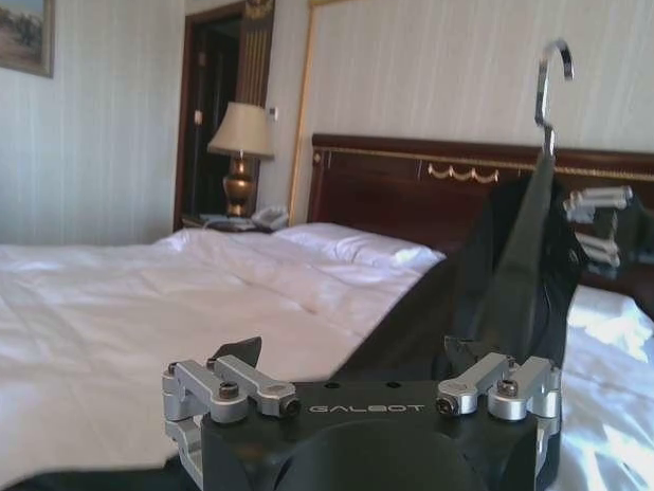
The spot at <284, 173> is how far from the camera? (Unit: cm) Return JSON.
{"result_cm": 284.1}
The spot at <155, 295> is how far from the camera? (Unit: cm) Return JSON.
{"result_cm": 114.4}
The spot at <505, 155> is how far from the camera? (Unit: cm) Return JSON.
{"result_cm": 180.1}
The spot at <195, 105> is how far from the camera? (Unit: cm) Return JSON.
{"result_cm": 370.5}
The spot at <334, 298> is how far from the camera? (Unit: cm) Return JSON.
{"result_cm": 116.3}
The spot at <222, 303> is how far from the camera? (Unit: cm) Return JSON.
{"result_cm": 113.9}
